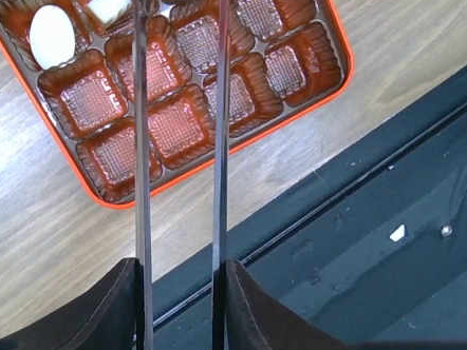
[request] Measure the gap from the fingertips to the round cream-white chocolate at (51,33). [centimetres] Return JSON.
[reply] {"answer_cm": 19.2}
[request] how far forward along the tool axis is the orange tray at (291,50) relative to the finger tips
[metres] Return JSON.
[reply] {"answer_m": 0.199}
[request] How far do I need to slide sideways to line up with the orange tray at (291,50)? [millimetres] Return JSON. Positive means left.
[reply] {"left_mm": -73}
